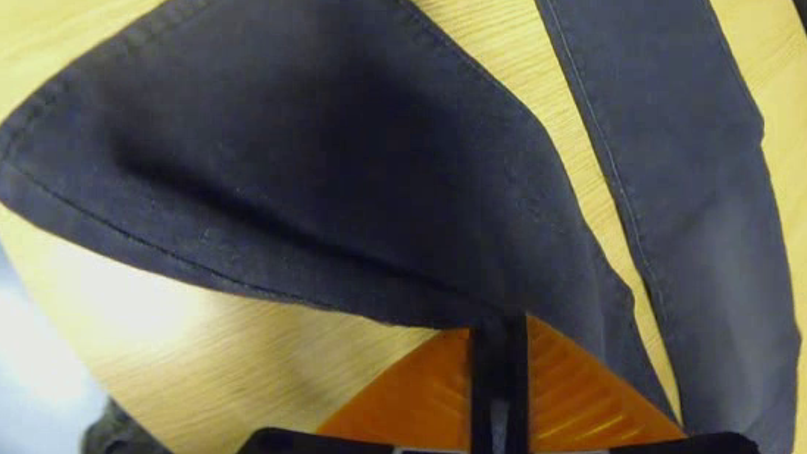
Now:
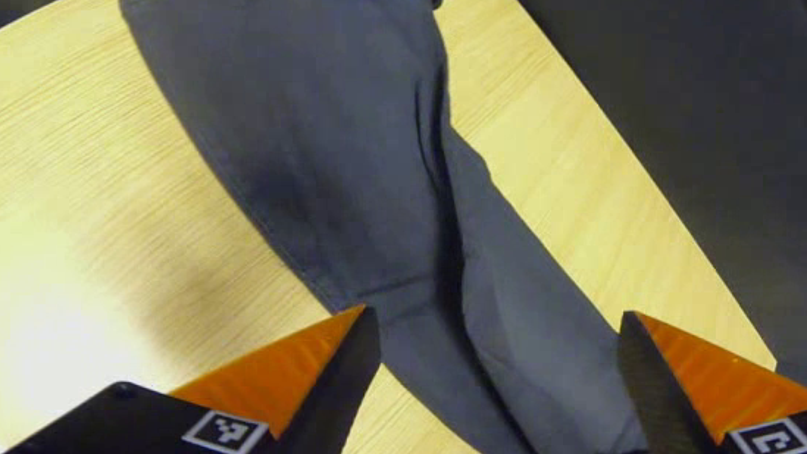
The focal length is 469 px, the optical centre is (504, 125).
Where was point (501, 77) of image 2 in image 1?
[774, 48]
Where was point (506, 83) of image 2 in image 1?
[776, 54]
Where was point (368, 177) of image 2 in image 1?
[684, 105]
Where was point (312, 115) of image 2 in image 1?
[650, 30]
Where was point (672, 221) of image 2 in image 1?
out of view
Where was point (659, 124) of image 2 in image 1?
out of view
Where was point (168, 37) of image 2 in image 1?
out of view
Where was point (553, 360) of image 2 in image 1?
[755, 328]
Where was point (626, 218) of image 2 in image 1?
out of view
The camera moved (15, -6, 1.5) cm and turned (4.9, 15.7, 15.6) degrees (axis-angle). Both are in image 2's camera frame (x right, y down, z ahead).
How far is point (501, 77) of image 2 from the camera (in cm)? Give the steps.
In image 1: (774, 48)
Lens distortion: too large to triangulate
Depth ≈ 56.6 cm
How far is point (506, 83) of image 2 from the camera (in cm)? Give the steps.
In image 1: (776, 54)
Lens distortion: too large to triangulate
Depth ≈ 56.6 cm
